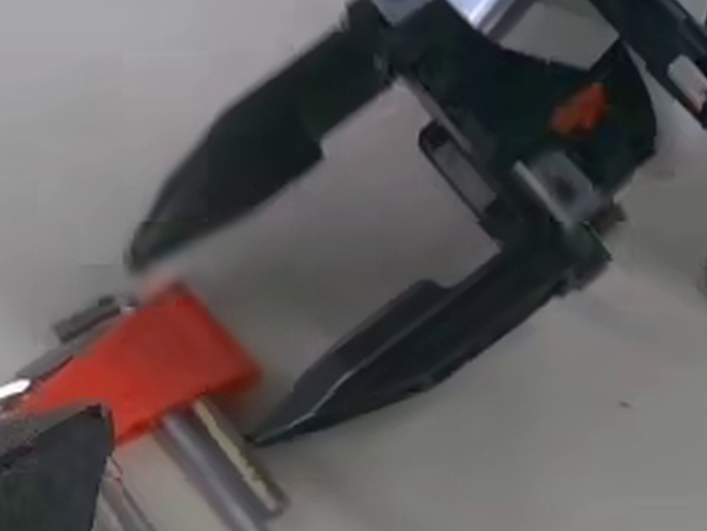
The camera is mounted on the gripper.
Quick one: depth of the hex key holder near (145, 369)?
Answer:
236 mm from the camera.
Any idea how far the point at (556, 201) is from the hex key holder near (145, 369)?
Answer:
I get 98 mm.
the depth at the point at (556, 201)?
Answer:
Its depth is about 211 mm.
